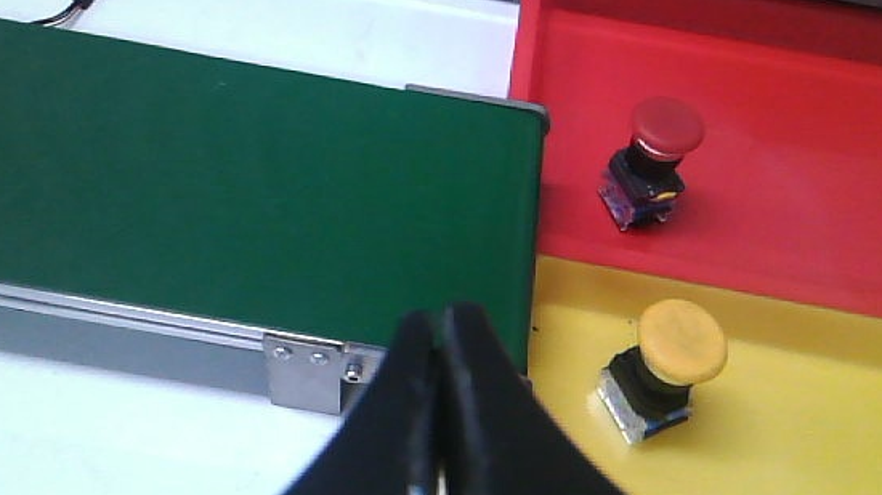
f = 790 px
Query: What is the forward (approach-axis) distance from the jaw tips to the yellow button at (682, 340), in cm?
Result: 19 cm.
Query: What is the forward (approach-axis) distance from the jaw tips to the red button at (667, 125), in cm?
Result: 29 cm.
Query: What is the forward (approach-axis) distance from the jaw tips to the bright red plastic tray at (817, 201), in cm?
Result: 35 cm.
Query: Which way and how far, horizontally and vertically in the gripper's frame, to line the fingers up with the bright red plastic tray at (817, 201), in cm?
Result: Right: 23 cm, down: 13 cm.
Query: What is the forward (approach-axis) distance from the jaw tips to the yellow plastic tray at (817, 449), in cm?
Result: 22 cm.
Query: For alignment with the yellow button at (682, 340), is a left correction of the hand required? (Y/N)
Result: N.
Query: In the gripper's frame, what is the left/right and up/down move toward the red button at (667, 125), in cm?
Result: Right: 12 cm, down: 6 cm.
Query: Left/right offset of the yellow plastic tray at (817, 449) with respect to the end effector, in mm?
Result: Right: 181 mm.
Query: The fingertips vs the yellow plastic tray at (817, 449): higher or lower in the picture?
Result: Higher.
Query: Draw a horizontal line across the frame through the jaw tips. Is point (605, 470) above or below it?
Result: Below.
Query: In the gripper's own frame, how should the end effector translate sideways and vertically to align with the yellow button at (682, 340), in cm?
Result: Right: 10 cm, down: 12 cm.
